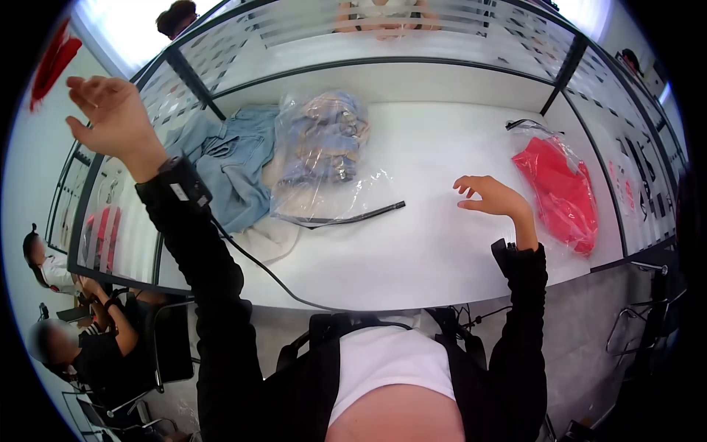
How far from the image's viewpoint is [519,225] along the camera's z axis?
0.288 meters

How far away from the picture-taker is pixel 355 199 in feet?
1.467

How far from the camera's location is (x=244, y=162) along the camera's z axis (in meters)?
0.416

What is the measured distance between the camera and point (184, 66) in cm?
35.2

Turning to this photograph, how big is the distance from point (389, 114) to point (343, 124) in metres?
0.140

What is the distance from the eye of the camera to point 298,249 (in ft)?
1.410

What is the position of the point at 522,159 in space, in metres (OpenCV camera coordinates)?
(0.413, -0.141, 0.403)

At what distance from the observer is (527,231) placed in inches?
10.87

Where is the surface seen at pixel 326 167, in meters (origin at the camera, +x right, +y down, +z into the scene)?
(-0.040, -0.093, 0.406)

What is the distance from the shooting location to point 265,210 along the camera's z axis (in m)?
0.424

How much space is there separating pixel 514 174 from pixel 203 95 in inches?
31.54

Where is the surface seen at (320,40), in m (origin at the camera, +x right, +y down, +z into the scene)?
(-0.094, -0.609, 0.593)

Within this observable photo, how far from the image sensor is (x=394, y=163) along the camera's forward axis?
468 mm

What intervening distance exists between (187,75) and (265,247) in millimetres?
486

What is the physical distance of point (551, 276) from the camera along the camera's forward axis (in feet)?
0.947

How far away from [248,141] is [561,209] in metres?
0.716

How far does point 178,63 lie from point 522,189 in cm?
85.9
